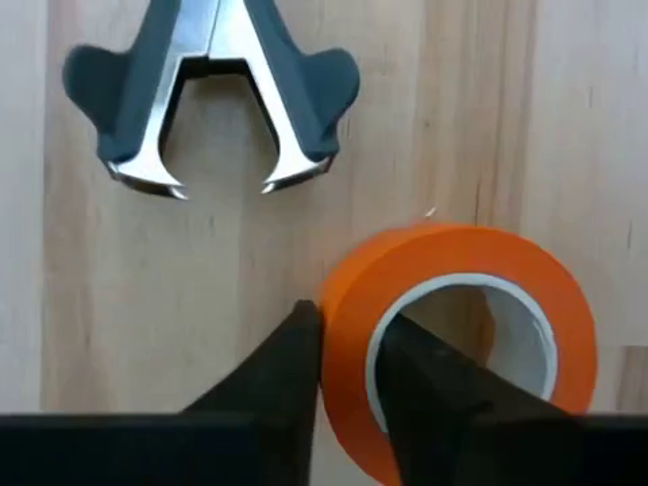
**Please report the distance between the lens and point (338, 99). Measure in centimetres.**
The distance between the lens and point (338, 99) is 9.6 centimetres.

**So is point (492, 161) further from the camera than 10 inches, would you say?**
no

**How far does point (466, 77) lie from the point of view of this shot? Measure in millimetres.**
Point (466, 77) has a depth from the camera of 130 millimetres.

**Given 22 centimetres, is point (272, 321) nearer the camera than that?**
yes

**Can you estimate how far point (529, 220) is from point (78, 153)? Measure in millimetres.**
The distance of point (78, 153) from point (529, 220) is about 134 millimetres.

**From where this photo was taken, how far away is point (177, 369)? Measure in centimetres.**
Relative to the camera, point (177, 369) sits at a depth of 12.9 centimetres.

